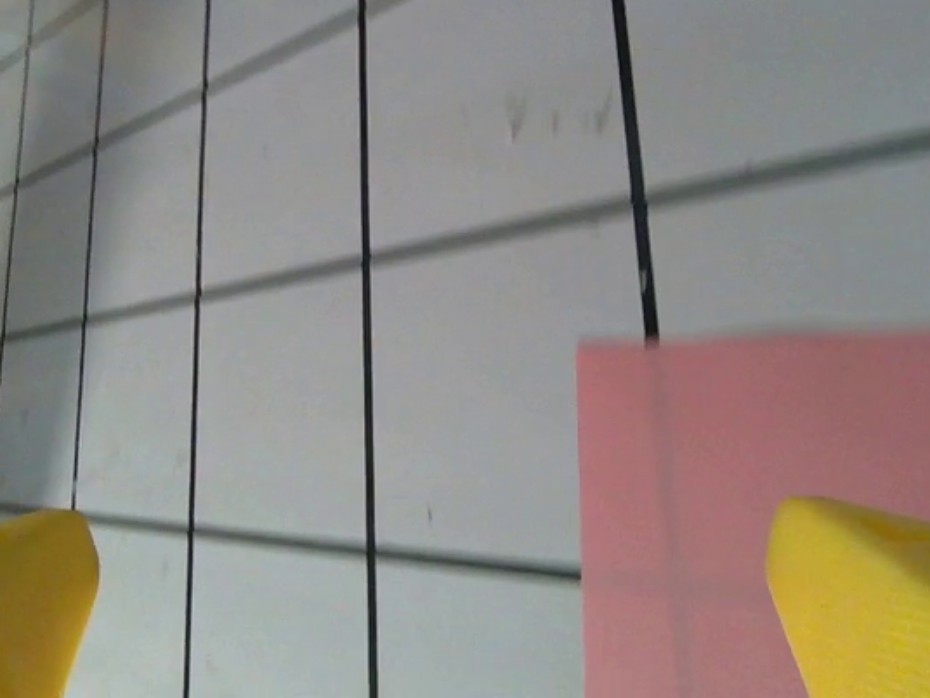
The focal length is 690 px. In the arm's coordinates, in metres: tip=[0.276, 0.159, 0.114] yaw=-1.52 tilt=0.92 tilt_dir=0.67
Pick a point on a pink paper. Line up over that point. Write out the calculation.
Pink paper: at (701, 433)
Going straight down, the gripper lands at: (674, 497)
Gap right in the picture ≈ 0.009 m
Gap up in the picture ≈ 0.016 m
Picture right, in the arm's axes = (cos(yaw), sin(yaw)) = (cos(-1.52), sin(-1.52)) = (0.051, -0.999)
Picture up, in the arm's axes = (-sin(yaw), cos(yaw)) = (0.999, 0.051)
Move = gap right · picture right + gap up · picture up = 0.009 · (0.051, -0.999) + 0.016 · (0.999, 0.051) = (0.016, -0.008) m
New position = tip + move = (0.276, 0.159) + (0.016, -0.008) = (0.292, 0.151) m
Distance to move = √(0.016² + (-0.008)²) = 0.018 m
Already lined up (within 0.02 m)? 0.018 < 0.02, so yes
